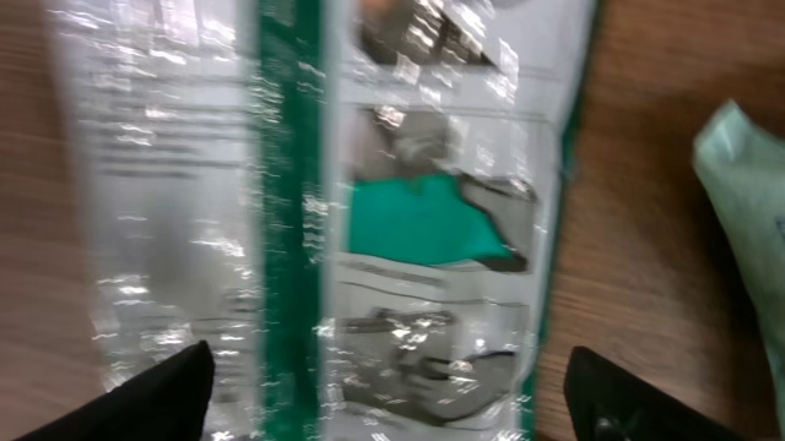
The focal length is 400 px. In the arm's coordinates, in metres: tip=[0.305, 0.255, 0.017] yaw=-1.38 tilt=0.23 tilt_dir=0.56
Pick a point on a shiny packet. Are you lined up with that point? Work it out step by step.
Shiny packet: pixel (405, 221)
Spot straight below the gripper: (396, 313)
Offset right in the image ≈ 0.003 m
Offset up in the image ≈ 0.029 m
Image right, in the arm's axes = (cos(yaw), sin(yaw)) = (cos(-1.38), sin(-1.38)) = (0.190, -0.982)
Image up, in the arm's axes = (-sin(yaw), cos(yaw)) = (0.982, 0.190)
Move = offset right × image right + offset up × image up = 0.003 × (0.190, -0.982) + 0.029 × (0.982, 0.190) = (0.029, 0.003) m
Goal = tip + move = (0.305, 0.255) + (0.029, 0.003) = (0.334, 0.258) m
Length of the move = √(0.029² + 0.003²) = 0.029 m
Lined up (within 0.02 m)? 0.029 ≥ 0.02, so no
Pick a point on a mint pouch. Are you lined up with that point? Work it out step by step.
Mint pouch: pixel (748, 184)
Spot straight below the gripper: (396, 313)
Offset right in the image ≈ 0.074 m
Offset up in the image ≈ 0.045 m
Image right, in the arm's axes = (cos(yaw), sin(yaw)) = (cos(-1.38), sin(-1.38)) = (0.190, -0.982)
Image up, in the arm's axes = (-sin(yaw), cos(yaw)) = (0.982, 0.190)
Move = offset right × image right + offset up × image up = 0.074 × (0.190, -0.982) + 0.045 × (0.982, 0.190) = (0.058, -0.064) m
Goal = tip + move = (0.305, 0.255) + (0.058, -0.064) = (0.363, 0.191) m
Length of the move = √(0.058² + (-0.064)²) = 0.086 m
Lined up (within 0.02 m)? 0.086 ≥ 0.02, so no
